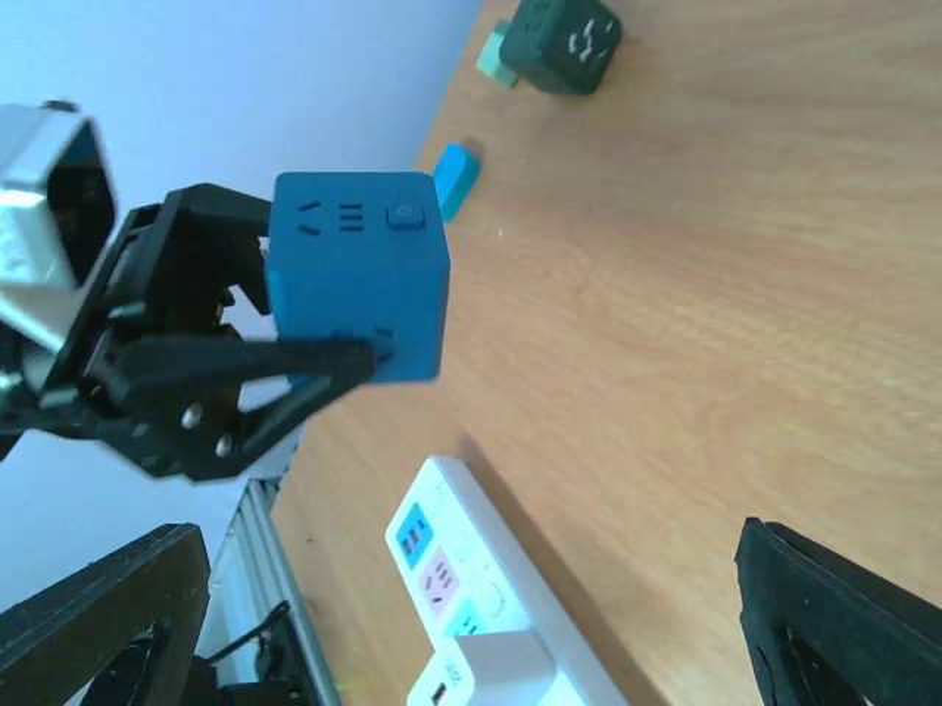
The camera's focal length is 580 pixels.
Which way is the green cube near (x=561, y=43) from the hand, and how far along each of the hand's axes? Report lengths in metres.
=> Right 0.059m, up 0.089m, forward 0.364m
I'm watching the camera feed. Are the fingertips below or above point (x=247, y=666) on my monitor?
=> Above
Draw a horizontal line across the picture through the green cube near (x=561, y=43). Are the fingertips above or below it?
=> Below
